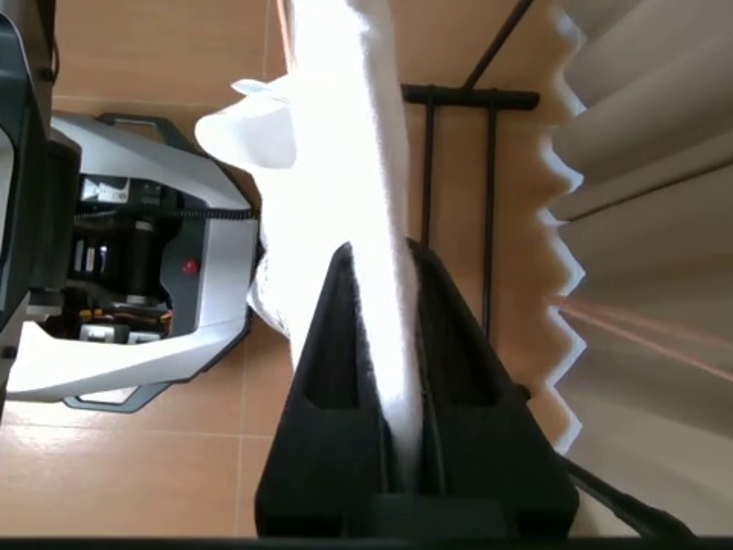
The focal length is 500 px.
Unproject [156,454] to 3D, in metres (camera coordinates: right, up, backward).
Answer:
(-0.548, -0.468, -1.261)

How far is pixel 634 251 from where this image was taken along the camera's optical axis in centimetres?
103.1

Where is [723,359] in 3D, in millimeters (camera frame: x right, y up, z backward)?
(567, -135, -804)

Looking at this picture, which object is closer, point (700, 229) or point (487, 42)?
point (700, 229)

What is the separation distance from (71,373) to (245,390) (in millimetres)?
457

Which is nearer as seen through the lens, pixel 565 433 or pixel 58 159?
pixel 58 159

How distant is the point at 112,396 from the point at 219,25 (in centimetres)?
88.7

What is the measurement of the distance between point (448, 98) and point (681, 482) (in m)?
0.944

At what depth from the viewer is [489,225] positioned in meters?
1.196

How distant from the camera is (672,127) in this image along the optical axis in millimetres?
847

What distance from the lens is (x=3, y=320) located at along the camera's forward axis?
1.198ft

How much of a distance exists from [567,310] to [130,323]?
0.984m

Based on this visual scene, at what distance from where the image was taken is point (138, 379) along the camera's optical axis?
0.942 meters

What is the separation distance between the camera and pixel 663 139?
884mm

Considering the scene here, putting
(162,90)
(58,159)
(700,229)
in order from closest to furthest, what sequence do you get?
(58,159)
(700,229)
(162,90)

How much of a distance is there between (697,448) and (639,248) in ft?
1.252

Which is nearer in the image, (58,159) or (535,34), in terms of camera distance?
(58,159)

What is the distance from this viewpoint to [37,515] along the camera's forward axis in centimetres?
122.8

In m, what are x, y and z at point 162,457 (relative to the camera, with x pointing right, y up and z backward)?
(-0.532, -0.475, -1.262)

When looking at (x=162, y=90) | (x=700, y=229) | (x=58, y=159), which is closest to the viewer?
(x=58, y=159)

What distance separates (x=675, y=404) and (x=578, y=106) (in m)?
0.714

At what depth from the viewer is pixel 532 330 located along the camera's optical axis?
3.952 ft

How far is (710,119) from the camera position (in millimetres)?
771
